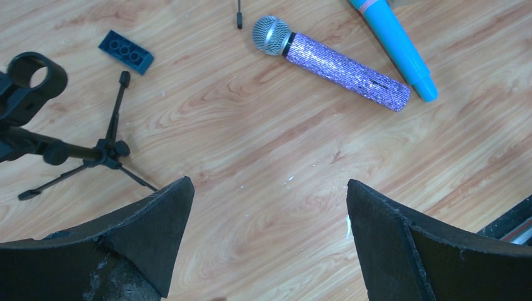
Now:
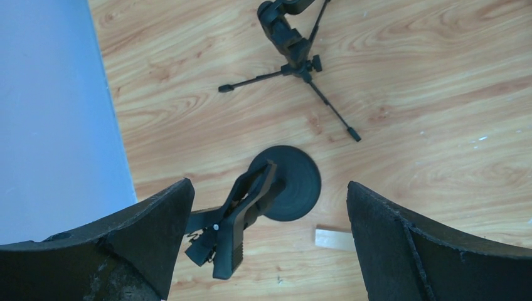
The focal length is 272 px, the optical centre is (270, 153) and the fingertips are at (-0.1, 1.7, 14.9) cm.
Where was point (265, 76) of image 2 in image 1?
[71, 172]
